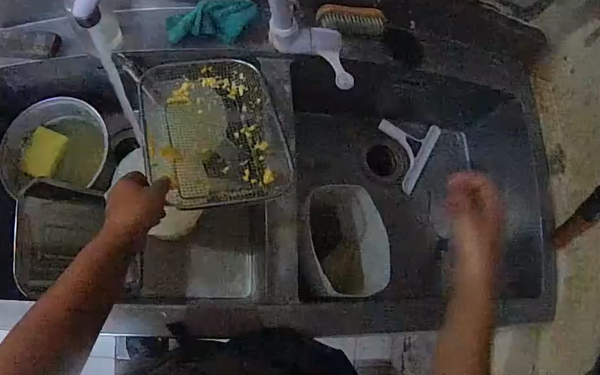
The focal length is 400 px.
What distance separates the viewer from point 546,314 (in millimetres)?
699

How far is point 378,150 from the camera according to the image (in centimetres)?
92.0

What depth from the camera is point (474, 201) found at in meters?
0.469

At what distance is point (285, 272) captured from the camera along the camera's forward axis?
0.610 m

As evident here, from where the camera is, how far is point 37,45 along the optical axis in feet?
1.814

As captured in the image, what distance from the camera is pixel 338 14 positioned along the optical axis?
683 millimetres

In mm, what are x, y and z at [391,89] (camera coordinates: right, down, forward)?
(209, -219, 858)

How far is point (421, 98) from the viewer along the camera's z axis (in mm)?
854

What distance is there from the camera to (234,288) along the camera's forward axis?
76.3cm

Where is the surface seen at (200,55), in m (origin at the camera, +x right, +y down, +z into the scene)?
(-0.158, -0.230, 0.648)

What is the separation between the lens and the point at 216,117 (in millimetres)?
677

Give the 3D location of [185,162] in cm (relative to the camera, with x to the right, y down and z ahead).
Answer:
(-17.6, -4.1, 60.8)
